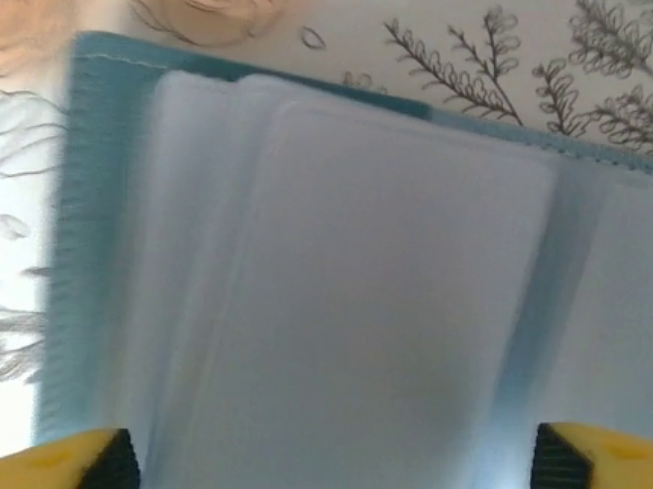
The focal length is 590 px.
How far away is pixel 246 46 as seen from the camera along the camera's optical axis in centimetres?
10.1

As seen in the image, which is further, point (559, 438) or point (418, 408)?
point (418, 408)

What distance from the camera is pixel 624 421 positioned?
0.11 meters

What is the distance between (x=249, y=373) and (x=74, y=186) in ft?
0.15

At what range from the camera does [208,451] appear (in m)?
0.10

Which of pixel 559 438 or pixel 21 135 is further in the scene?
pixel 21 135

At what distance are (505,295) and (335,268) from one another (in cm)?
3.0

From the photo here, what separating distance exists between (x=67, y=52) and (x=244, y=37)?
0.103 feet

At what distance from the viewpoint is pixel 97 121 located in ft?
0.33

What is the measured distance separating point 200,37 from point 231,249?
0.122ft

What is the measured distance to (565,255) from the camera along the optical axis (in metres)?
0.10

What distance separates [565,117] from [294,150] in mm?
47

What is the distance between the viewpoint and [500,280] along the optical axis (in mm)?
102

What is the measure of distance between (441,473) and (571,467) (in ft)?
0.11

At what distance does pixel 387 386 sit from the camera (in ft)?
0.34

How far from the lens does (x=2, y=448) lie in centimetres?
12.2

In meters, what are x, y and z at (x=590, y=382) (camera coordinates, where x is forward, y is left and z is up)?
(0.106, -0.047, -0.025)

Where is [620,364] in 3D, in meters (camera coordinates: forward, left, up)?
(0.106, -0.053, -0.021)

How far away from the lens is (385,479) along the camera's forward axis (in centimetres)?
10.8

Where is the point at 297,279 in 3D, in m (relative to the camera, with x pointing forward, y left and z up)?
(0.100, 0.005, -0.006)
